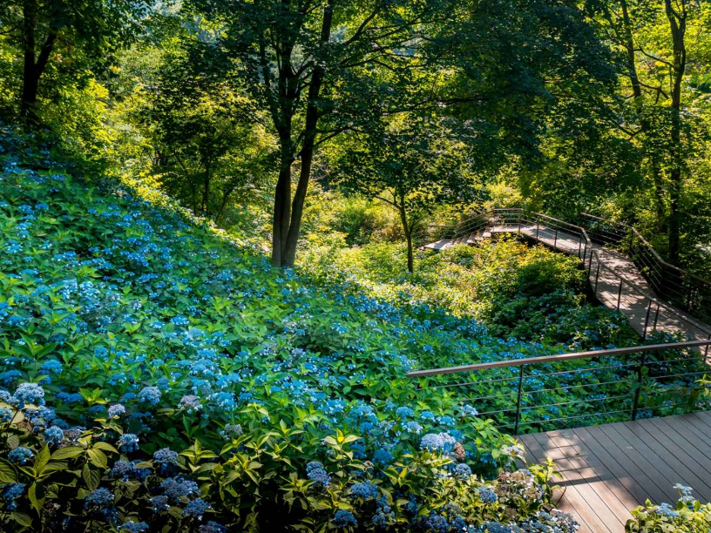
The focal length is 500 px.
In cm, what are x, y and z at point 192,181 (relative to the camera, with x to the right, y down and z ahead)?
(-488, -253, 1481)

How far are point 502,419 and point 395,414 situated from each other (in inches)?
85.6

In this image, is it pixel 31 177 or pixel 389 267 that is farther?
pixel 389 267

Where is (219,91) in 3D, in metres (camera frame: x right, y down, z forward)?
(-2.92, -3.75, 10.61)

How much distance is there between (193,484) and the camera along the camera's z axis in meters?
2.47

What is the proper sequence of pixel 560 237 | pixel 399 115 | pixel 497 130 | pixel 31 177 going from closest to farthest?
pixel 31 177 < pixel 497 130 < pixel 399 115 < pixel 560 237

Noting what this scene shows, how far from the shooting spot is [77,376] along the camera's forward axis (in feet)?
10.1

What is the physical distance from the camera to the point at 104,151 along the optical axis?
11.8 meters

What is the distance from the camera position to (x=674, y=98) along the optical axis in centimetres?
1294

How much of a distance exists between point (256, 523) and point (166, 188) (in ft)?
46.5

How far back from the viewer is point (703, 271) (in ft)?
37.3

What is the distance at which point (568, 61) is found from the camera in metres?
9.44

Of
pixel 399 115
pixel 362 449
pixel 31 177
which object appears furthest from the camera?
pixel 399 115

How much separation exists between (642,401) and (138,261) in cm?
663

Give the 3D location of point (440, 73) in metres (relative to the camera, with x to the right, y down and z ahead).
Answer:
(1.80, -4.09, 10.62)

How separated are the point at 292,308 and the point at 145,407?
315 cm

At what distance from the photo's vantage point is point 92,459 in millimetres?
2402

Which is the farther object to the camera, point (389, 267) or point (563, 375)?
point (389, 267)

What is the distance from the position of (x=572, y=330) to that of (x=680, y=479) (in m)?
5.93

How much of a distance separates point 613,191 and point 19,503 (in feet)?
39.1

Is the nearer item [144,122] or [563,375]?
[563,375]

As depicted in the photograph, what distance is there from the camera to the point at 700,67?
13288mm

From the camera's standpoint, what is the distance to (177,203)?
10241mm
